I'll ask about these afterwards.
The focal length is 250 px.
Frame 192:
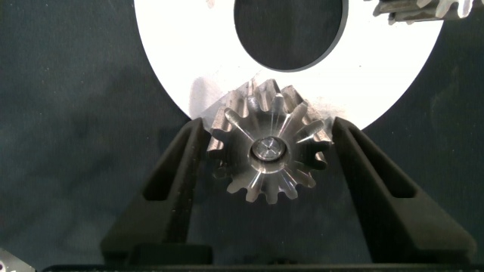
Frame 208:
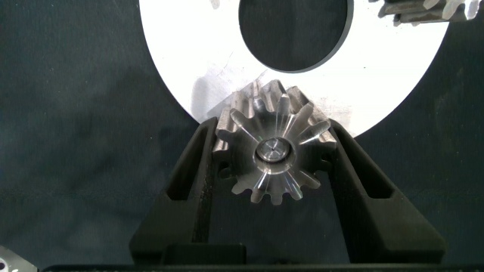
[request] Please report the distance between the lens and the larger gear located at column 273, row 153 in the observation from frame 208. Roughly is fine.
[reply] 103 millimeters.
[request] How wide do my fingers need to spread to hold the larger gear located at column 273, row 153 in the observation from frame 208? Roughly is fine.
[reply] 48 millimeters.
